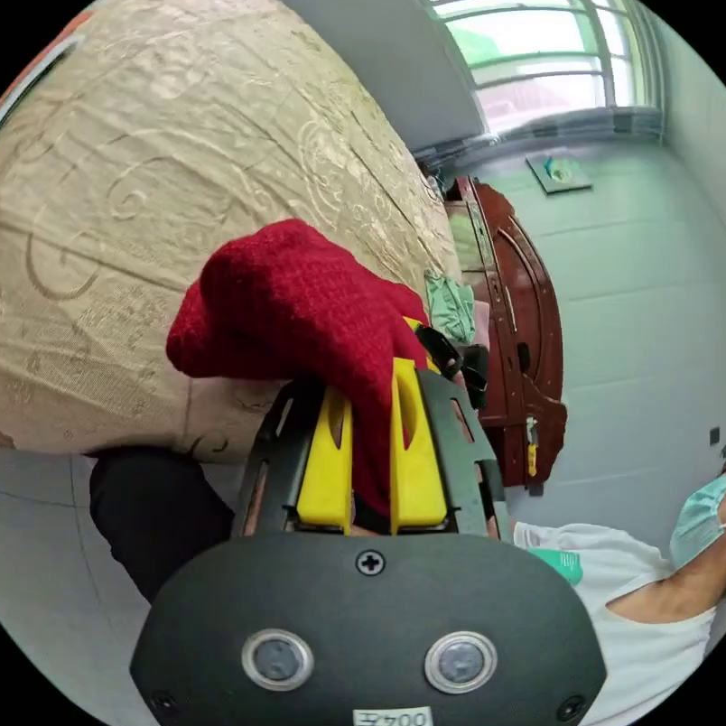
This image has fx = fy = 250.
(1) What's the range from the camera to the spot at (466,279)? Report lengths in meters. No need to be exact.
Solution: 1.5 meters
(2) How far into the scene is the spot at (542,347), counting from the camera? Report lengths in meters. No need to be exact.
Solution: 1.4 meters
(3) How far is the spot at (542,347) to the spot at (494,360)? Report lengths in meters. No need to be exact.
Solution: 0.4 meters
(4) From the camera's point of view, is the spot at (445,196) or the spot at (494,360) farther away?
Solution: The spot at (445,196)
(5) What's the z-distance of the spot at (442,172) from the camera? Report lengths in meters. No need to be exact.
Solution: 2.0 meters
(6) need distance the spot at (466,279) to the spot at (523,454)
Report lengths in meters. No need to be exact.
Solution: 1.1 meters
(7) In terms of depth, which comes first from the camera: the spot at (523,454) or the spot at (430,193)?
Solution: The spot at (523,454)
